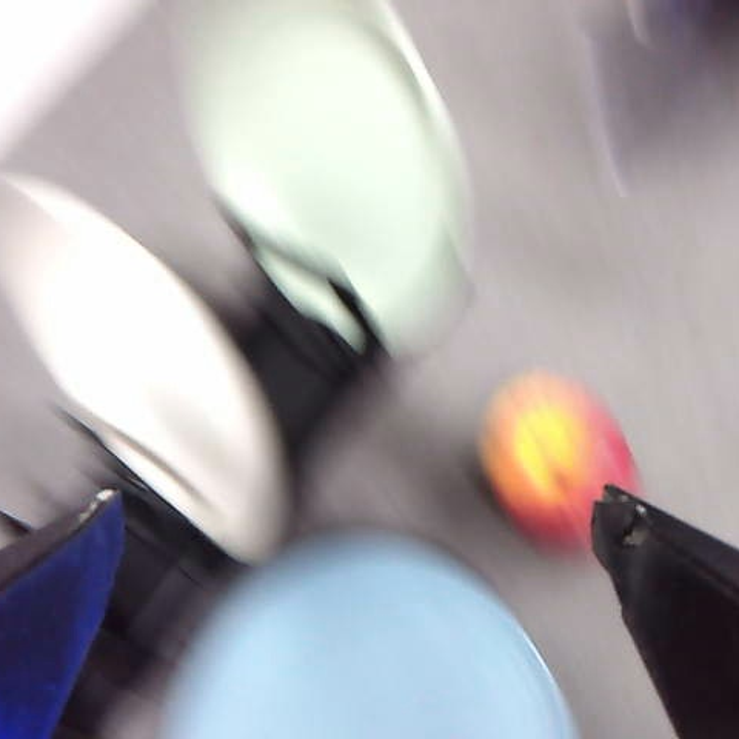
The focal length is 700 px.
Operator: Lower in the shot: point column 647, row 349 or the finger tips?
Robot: In the shot, the finger tips appear lower than point column 647, row 349.
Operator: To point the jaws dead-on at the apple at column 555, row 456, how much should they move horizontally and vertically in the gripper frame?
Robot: The in-plane displacement from the gripper axis to the apple at column 555, row 456 amounts to 92 mm to the right and 84 mm down.
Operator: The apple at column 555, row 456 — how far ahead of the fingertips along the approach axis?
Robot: That'd be 185 mm.
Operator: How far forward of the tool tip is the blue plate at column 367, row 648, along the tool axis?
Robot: It's 188 mm.
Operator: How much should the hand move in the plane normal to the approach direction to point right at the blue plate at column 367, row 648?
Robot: You'd move 2 mm to the right and 202 mm down.
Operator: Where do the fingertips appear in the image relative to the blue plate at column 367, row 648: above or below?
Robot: In the image, the fingertips are above the blue plate at column 367, row 648.
